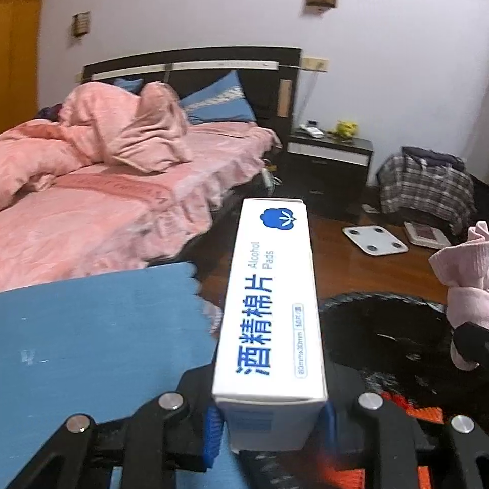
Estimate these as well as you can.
- Would the white box at (269, 390) turn out narrow enough for fingers spreading to 0.02 m? Yes or no?
= No
- Is the pale pink rag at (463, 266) supposed to come closer to the camera or go farther from the camera to get to the bed cover at (58, 232)?
= farther
- Which horizontal direction in the frame leads the bed cover at (58, 232) to the pale pink rag?
= right
- To bring the white box at (269, 390) to the bed cover at (58, 232), is the motion to the right or to the left in the image?
= left
- To drag the pale pink rag across to the white box at (269, 390), does it go up or down in the image?
= down
